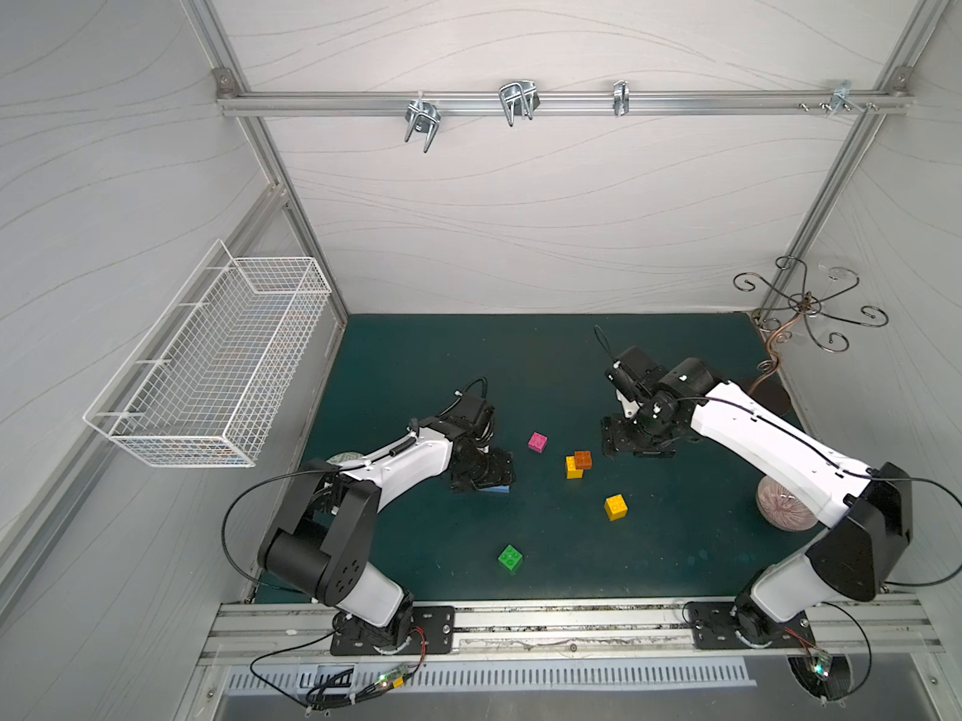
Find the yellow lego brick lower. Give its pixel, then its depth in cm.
(616, 506), 85.6 cm
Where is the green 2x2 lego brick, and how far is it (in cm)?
(510, 558), 79.3 cm
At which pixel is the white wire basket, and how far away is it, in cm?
(191, 380), 67.7 cm
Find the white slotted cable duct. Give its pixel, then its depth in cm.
(424, 674), 71.3 cm
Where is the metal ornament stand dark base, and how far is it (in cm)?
(790, 273), 114.0 cm
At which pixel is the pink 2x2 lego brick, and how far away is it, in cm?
(538, 442), 96.2 cm
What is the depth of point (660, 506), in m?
0.890
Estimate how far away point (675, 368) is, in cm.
58.9
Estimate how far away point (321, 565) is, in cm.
44.2
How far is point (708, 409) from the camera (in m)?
0.529
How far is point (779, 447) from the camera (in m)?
0.484
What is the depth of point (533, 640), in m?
0.744
